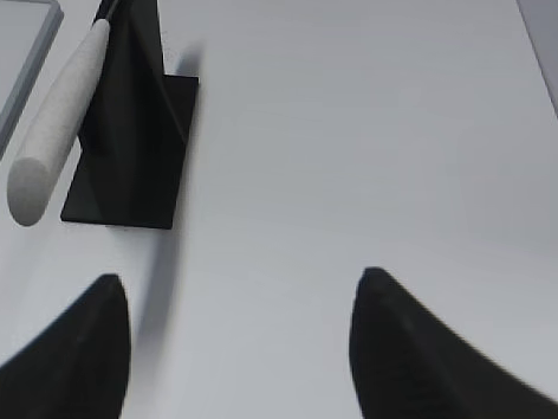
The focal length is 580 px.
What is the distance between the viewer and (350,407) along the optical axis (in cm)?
34.8

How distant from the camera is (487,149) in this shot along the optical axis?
47.8 cm

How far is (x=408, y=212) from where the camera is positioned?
0.435 metres

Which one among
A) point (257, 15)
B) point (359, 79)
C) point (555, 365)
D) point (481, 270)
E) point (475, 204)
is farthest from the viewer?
point (257, 15)

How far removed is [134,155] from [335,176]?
0.153m

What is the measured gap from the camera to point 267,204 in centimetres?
43.0

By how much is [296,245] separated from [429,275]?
0.093 metres

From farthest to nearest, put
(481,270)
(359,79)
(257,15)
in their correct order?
(257,15), (359,79), (481,270)

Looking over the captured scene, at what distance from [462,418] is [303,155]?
394 mm

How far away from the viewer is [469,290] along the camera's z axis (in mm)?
400

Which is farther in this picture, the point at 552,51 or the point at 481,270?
the point at 552,51

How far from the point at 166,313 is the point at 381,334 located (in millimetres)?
289

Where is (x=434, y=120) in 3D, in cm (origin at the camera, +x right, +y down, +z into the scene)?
(13.0, -7.5, 49.3)

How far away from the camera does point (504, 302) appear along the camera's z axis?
1.302 ft

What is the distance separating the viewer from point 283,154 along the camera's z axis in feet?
1.509

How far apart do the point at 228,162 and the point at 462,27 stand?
0.283 metres

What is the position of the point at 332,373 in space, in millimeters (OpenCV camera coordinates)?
(33, 100, 359)

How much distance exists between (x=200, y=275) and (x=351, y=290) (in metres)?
0.102

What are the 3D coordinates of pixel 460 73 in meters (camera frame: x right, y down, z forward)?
(0.163, -0.122, 0.530)

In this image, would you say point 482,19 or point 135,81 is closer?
point 135,81

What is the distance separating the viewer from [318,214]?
0.428 m

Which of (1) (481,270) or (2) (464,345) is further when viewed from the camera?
(1) (481,270)

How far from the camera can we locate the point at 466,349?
9.0cm
